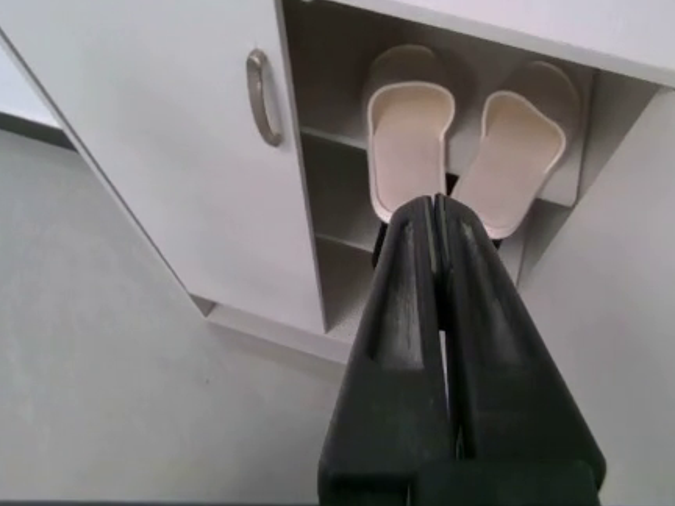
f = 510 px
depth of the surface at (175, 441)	99 cm
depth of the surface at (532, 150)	49 cm
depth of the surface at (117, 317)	108 cm
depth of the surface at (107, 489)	96 cm
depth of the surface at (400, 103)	52 cm
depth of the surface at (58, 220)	120 cm
